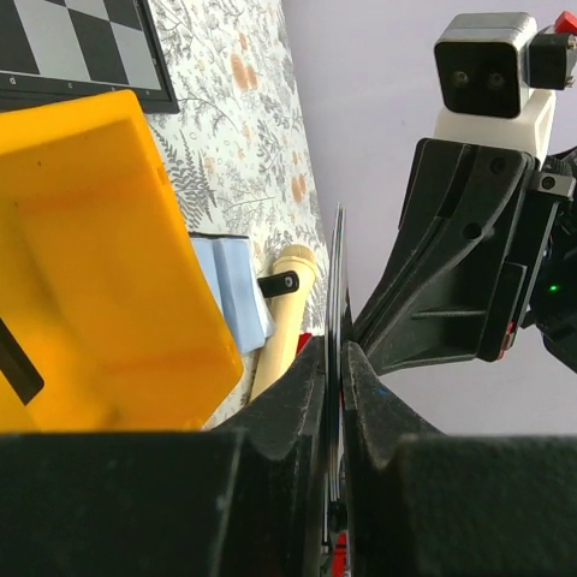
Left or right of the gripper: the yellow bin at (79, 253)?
left

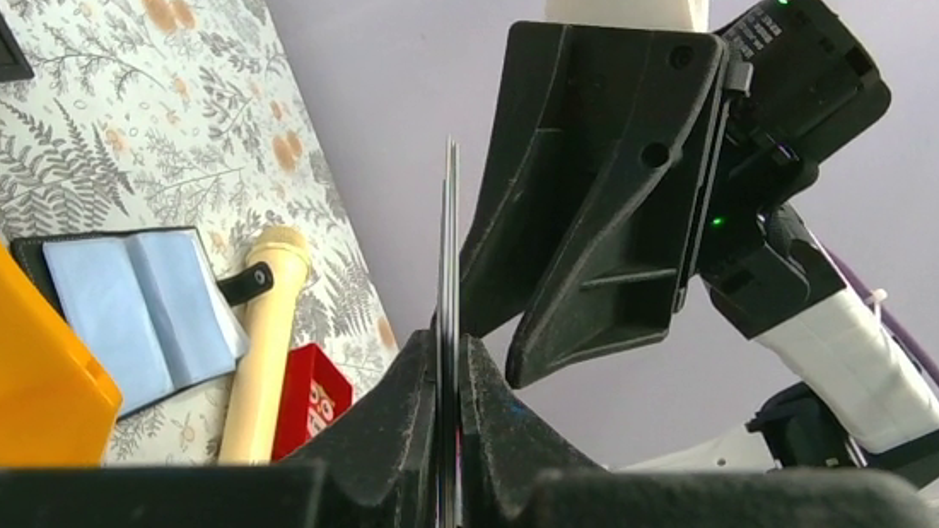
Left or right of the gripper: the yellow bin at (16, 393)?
left

